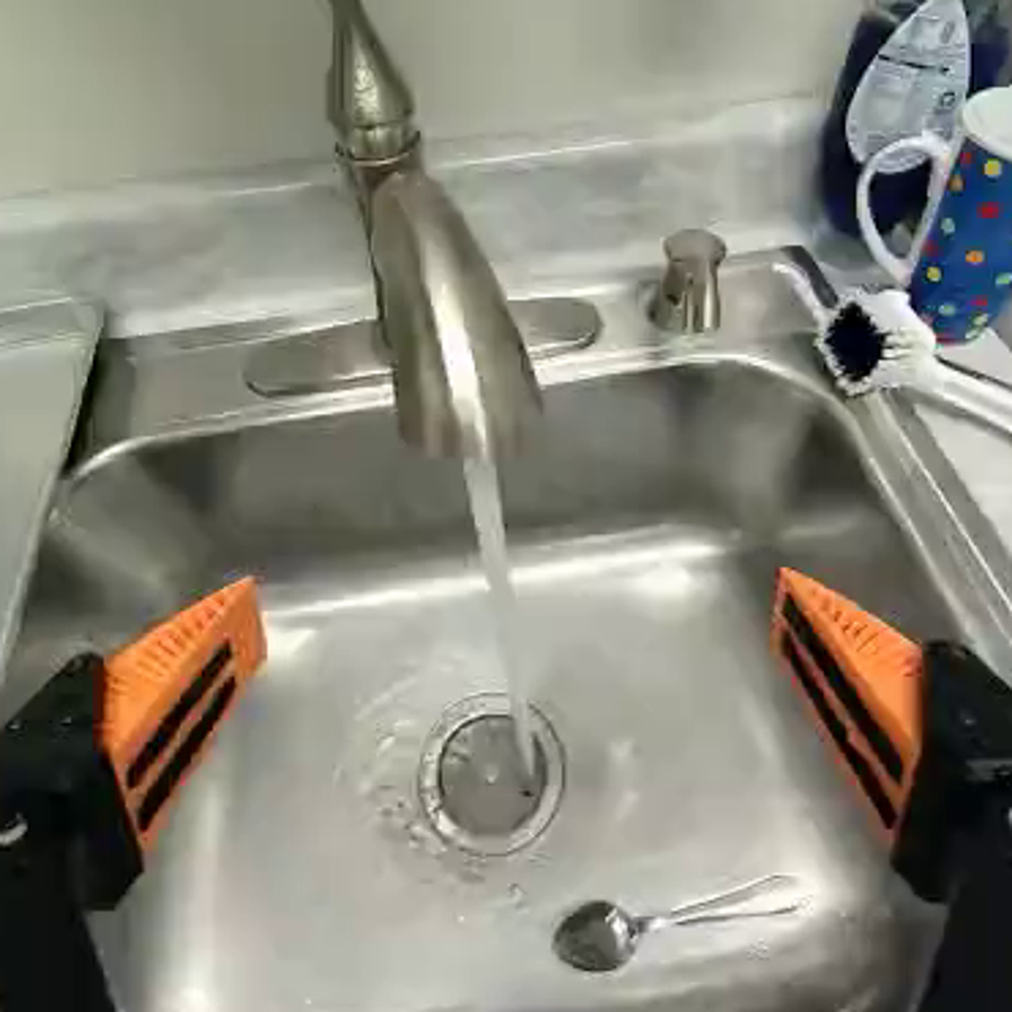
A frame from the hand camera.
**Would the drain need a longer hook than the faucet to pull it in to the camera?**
yes

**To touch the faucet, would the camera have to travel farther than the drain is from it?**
no

